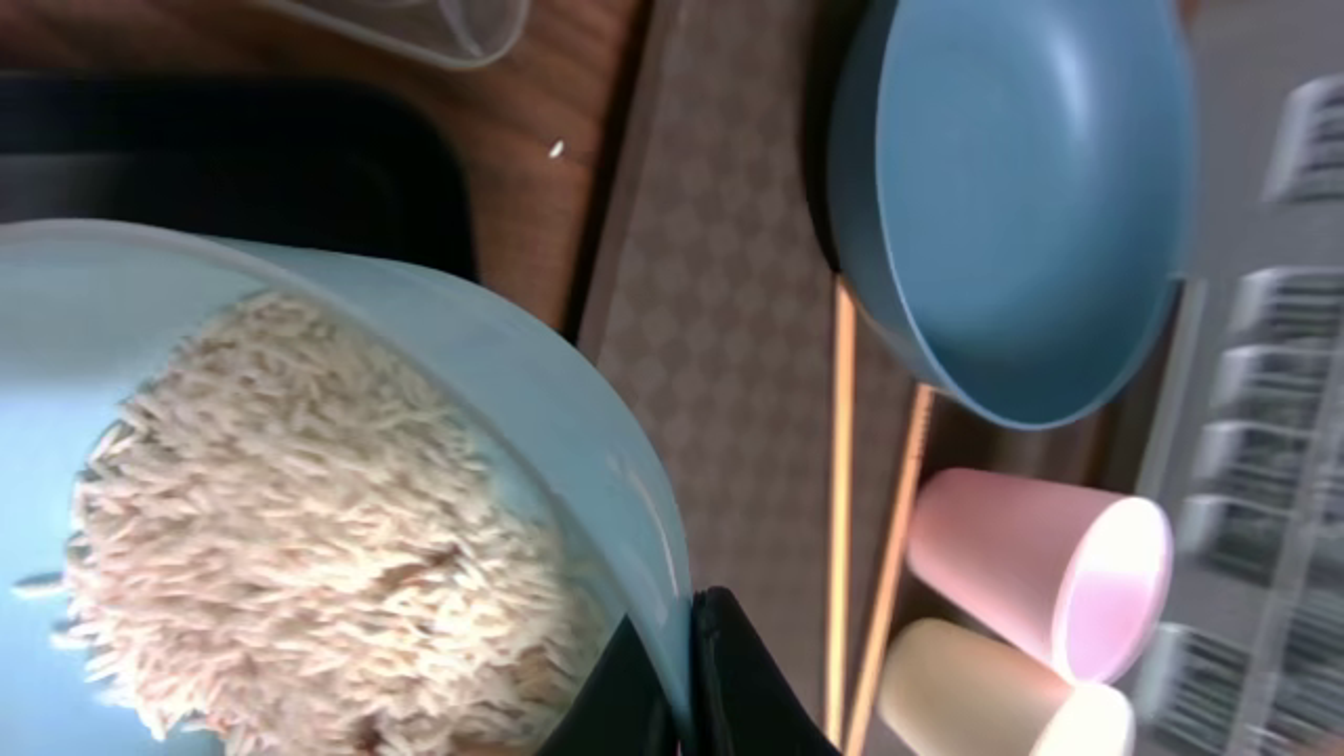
The true width of the cup at 1042,553 is 66 mm.
